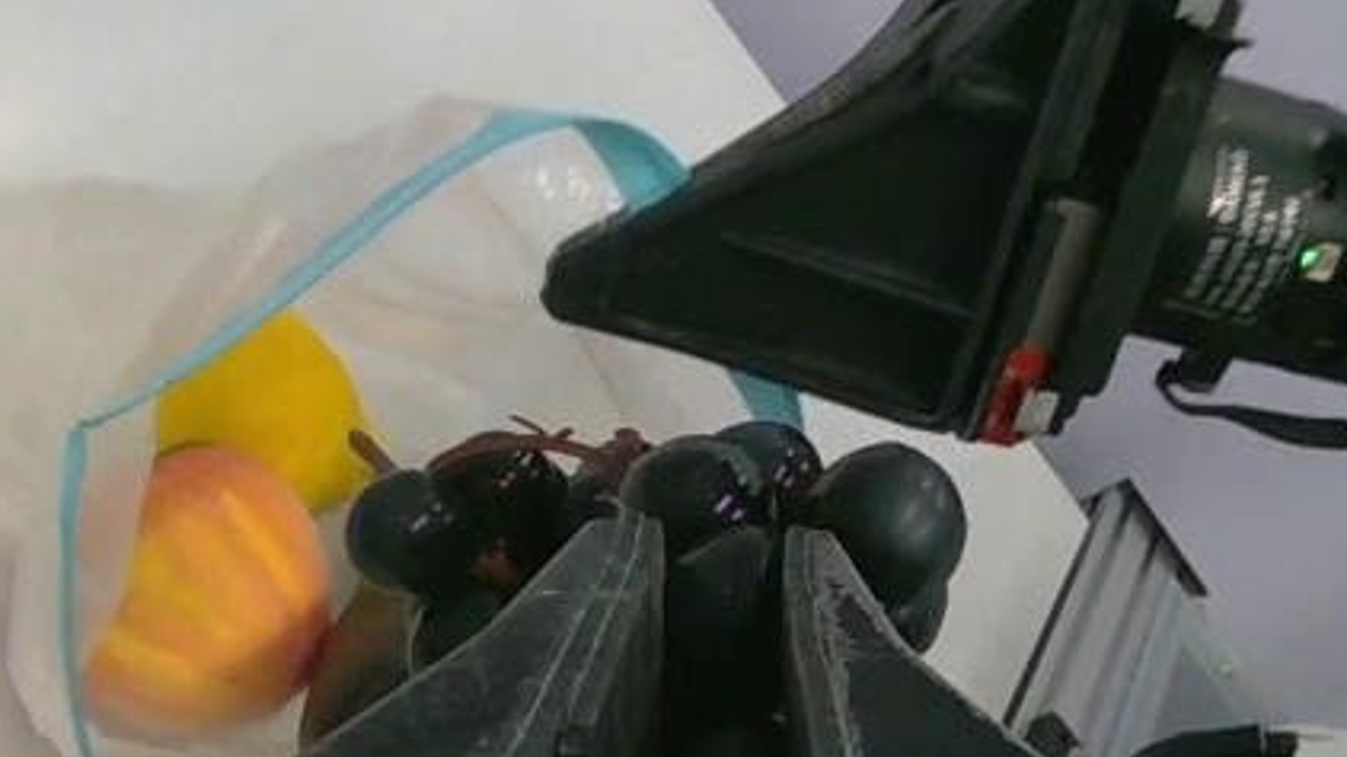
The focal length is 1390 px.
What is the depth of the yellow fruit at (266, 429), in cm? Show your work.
Physical size ≈ 5.3 cm
Edge pixels: (218, 358), (323, 511)
Size in pixels = √((323 − 218)² + (511 − 358)²) = 186 px
Depth = focal length × physical size / size in pixels = 1390 × 5.3 / 186 = 39.6 cm
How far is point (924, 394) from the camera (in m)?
0.267
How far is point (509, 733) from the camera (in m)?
0.087
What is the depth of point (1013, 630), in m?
0.733
